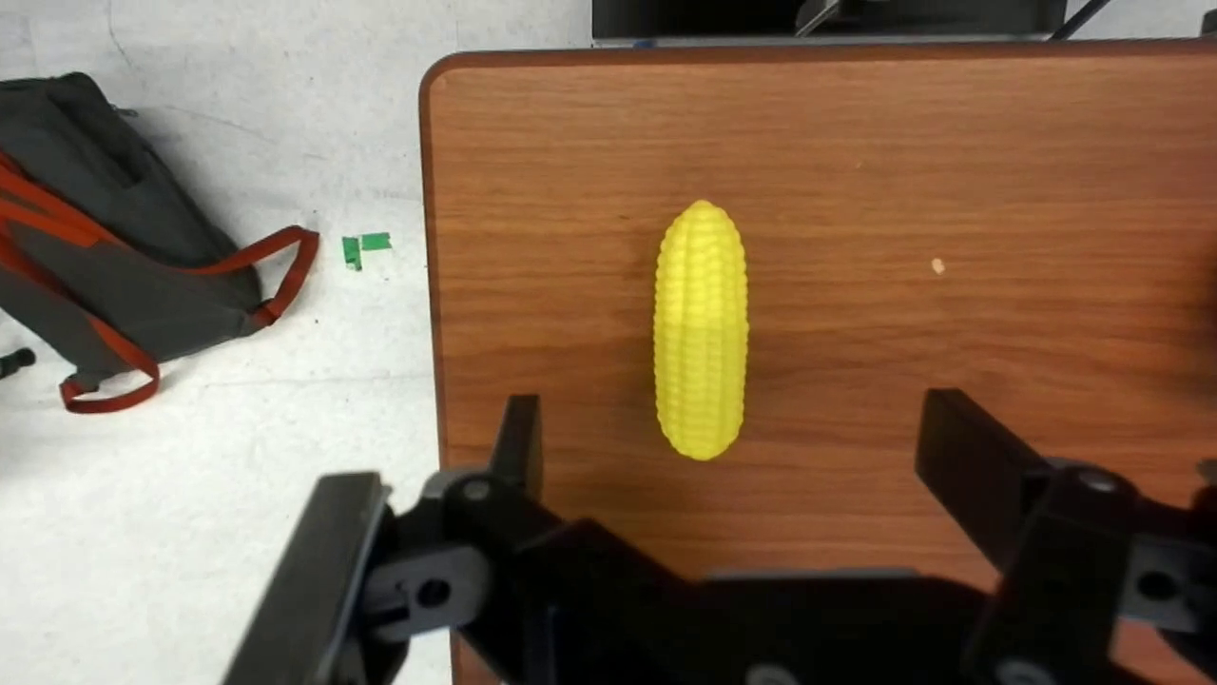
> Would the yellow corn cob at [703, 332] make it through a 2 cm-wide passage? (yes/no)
no
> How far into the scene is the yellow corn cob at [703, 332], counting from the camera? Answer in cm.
roughly 22.7 cm
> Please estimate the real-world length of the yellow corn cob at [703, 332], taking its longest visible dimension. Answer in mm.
roughly 89 mm
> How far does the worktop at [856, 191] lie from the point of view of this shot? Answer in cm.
roughly 25.9 cm
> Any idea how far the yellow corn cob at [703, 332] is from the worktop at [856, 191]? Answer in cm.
roughly 8.7 cm
